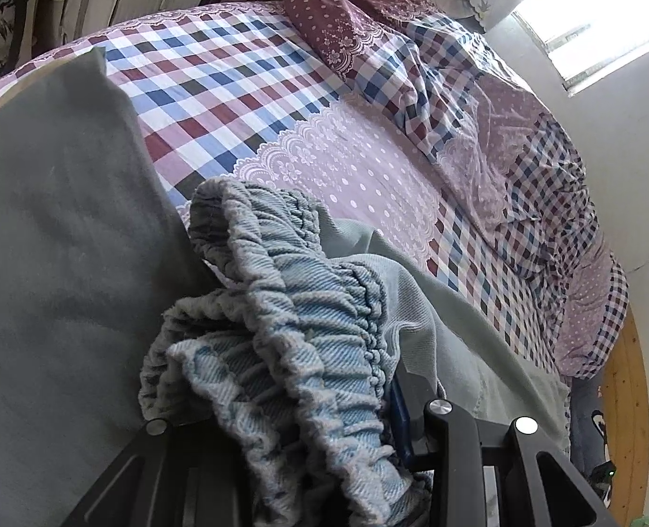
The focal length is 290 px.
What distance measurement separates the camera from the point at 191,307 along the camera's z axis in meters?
0.077

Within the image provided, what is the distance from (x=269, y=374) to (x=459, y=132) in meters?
0.572

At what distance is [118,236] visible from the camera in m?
0.079

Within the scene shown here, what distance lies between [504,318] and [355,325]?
523 millimetres

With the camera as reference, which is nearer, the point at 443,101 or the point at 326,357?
the point at 326,357

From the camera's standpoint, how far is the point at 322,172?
30.8 cm

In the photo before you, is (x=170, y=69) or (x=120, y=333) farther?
(x=170, y=69)

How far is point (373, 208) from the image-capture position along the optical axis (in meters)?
0.341

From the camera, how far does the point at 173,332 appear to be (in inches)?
3.05

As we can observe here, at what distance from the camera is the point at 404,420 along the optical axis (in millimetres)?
71

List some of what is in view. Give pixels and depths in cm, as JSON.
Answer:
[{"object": "gathered waistband", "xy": [294, 328], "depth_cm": 6.9}, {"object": "bed", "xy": [257, 92], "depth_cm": 29.8}]

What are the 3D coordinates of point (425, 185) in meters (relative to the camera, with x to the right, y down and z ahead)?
(0.169, -0.135, 0.462)

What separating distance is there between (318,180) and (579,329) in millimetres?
1066

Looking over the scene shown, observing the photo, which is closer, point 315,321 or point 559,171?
point 315,321

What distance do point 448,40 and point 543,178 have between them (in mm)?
453

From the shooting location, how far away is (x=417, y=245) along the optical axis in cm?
37.3

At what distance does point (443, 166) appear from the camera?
47.5 centimetres

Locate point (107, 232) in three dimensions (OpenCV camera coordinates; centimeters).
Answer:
(-7.1, -1.1, 7.6)
